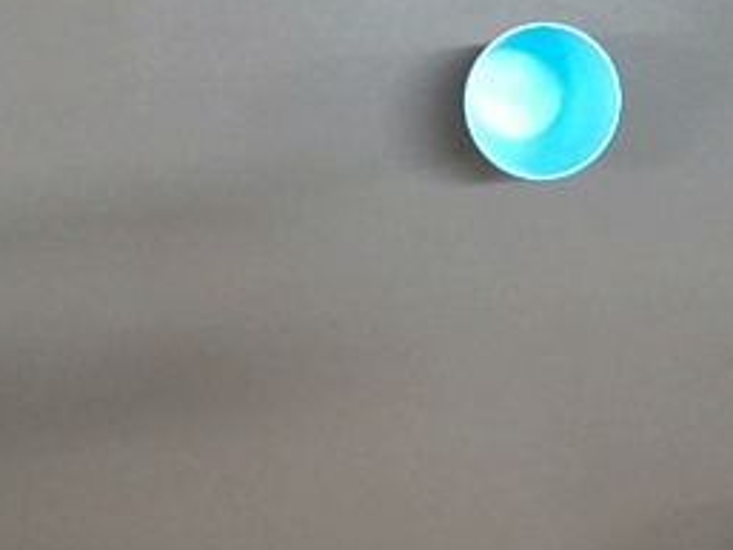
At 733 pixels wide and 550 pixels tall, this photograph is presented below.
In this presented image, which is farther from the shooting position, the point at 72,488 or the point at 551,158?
the point at 72,488

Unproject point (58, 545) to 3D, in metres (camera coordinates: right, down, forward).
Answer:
(-0.184, 0.161, 0.664)

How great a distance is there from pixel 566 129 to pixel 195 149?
205 mm

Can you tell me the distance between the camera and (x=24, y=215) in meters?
0.621

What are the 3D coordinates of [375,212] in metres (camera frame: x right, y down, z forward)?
(0.005, -0.036, 0.628)

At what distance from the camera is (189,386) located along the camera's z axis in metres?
0.646

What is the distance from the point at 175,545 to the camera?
667 mm

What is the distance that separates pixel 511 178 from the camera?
2.060ft

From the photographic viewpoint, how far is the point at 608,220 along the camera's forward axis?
0.635 metres

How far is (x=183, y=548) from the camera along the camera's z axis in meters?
0.668

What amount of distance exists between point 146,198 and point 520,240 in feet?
0.702

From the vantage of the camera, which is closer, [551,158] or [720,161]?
[551,158]

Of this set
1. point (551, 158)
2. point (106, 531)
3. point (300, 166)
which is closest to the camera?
point (551, 158)

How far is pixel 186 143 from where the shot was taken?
24.25 inches

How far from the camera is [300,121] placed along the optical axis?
2.020 feet

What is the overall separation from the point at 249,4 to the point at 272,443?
0.254 meters

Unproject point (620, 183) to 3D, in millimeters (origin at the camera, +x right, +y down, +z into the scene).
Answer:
(144, -53, 631)

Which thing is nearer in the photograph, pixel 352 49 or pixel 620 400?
pixel 352 49

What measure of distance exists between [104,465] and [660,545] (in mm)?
336

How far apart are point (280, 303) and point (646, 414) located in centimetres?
22.5

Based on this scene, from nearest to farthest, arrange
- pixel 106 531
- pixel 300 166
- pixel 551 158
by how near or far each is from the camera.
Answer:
1. pixel 551 158
2. pixel 300 166
3. pixel 106 531

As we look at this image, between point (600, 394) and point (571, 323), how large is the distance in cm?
4.7

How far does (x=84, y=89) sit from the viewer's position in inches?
23.91
